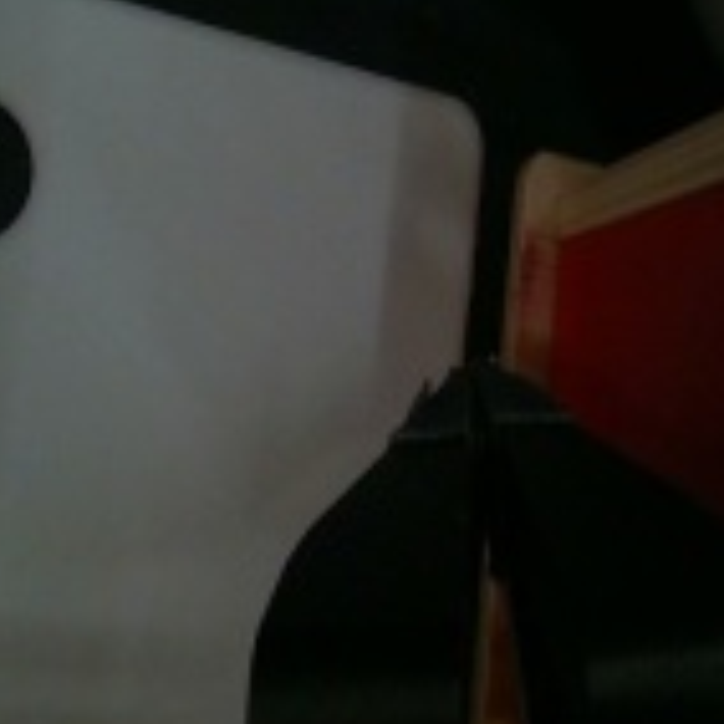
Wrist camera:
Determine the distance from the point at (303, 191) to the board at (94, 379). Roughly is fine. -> 6 cm
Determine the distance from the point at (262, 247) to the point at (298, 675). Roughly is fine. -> 13 cm
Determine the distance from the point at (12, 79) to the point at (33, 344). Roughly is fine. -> 5 cm
